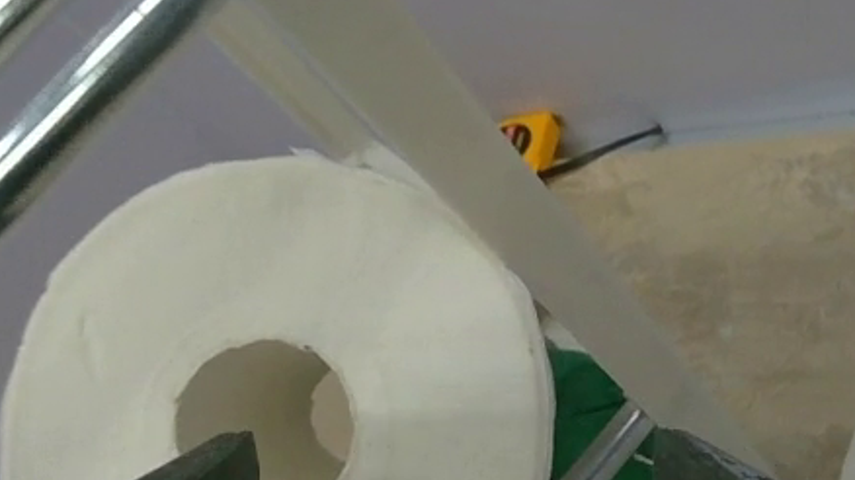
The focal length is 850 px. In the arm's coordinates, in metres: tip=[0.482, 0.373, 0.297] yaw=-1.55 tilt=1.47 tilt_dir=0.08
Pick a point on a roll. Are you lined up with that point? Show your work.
Roll: pixel (278, 303)
Where the gripper would land if lowered vertically: (497, 457)
Error right in the picture ≈ -0.031 m
Error up in the picture ≈ 0.029 m
Picture right, in the arm's axes = (cos(yaw), sin(yaw)) = (cos(-1.55), sin(-1.55)) = (0.021, -1.000)
Picture up, in the arm's axes = (-sin(yaw), cos(yaw)) = (1.000, 0.021)
Move = error right × picture right + error up × picture up = -0.031 × (0.021, -1.000) + 0.029 × (1.000, 0.021) = (0.028, 0.032) m
Target = tip + move = (0.482, 0.373) + (0.028, 0.032) = (0.510, 0.405) m
Length of the move = √(0.028² + 0.032²) = 0.043 m
Lined up (within 0.02 m)? 0.043 ≥ 0.02, so no
